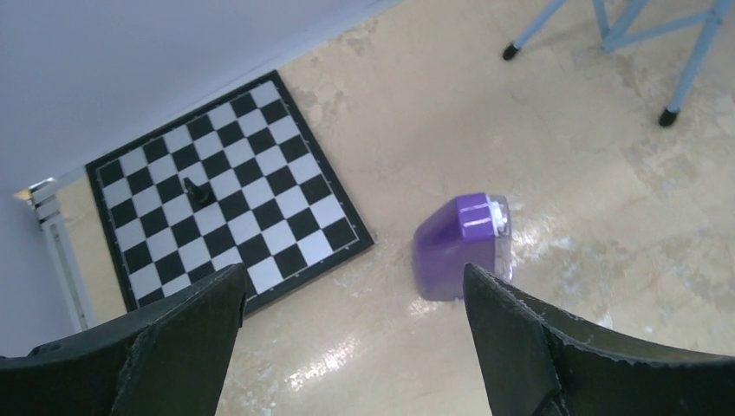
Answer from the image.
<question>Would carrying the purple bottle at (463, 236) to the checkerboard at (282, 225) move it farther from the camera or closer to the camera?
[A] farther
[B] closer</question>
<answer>A</answer>
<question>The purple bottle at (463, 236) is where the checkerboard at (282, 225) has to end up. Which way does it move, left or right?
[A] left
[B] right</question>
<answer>B</answer>
